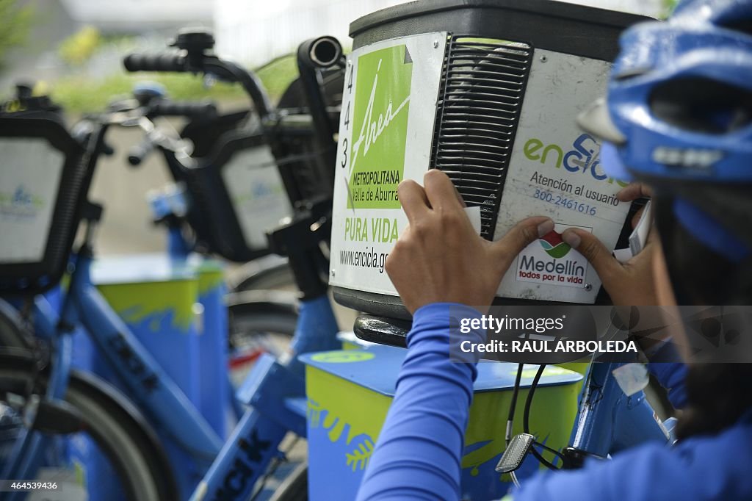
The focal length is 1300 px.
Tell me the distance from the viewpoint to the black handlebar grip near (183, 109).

7.0 feet

